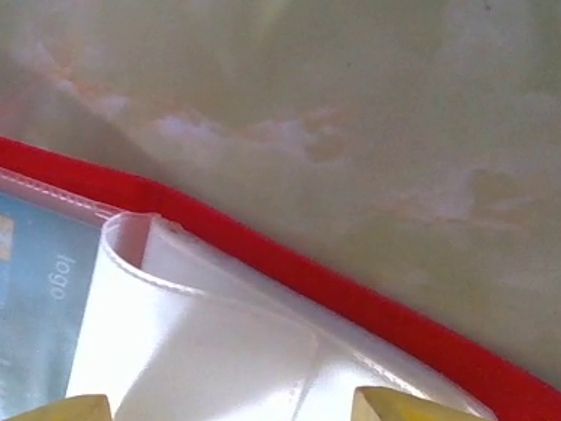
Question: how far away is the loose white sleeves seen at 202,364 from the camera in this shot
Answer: I'd estimate 0.112 meters.

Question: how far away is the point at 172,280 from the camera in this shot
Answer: I'd estimate 0.112 meters.

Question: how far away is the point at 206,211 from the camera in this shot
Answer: I'd estimate 0.119 meters.

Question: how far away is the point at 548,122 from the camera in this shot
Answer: I'd estimate 0.090 meters.

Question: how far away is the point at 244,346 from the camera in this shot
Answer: I'd estimate 0.108 meters.

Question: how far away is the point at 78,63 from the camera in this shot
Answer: I'd estimate 0.129 meters.

